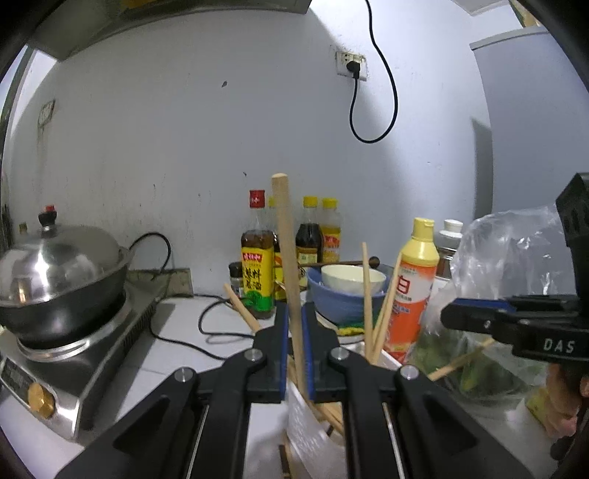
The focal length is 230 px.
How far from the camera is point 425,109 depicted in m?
0.520

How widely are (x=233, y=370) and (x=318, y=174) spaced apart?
20.38 inches

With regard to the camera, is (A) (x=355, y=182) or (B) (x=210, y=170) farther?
(A) (x=355, y=182)

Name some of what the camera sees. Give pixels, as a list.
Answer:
- cooktop [74, 353]

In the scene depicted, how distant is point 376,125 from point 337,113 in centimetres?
11.7

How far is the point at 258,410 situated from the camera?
239 mm

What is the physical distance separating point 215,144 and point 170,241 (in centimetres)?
26.0

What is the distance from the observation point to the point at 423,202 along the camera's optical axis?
0.599 meters

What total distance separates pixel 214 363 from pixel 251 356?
306 millimetres

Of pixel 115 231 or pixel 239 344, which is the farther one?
pixel 115 231

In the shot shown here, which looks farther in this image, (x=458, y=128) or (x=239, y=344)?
(x=458, y=128)

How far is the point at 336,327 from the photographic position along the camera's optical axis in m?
0.362

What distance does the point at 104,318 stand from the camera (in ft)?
0.798

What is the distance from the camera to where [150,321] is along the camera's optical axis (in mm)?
401

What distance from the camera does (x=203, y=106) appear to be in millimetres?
431

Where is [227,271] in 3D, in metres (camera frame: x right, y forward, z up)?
(-0.162, 0.550, -0.051)

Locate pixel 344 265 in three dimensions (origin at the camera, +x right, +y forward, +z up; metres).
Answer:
(0.109, 0.459, -0.030)

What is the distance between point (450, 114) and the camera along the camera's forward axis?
0.537m
